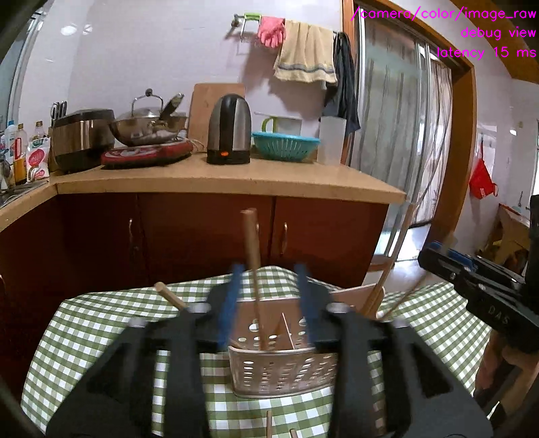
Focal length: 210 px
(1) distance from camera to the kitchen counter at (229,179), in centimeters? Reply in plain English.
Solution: Estimated at 47.0 cm.
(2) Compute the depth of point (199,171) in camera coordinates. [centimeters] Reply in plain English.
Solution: It's about 52.2 cm away.
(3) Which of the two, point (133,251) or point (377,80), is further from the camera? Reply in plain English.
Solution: Point (377,80) is the more distant one.
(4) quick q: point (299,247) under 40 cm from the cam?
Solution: No
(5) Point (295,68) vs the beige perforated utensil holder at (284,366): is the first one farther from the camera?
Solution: Yes
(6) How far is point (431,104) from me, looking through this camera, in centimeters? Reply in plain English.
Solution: It's roughly 104.6 cm from the lens.
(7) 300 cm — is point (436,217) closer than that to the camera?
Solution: Yes
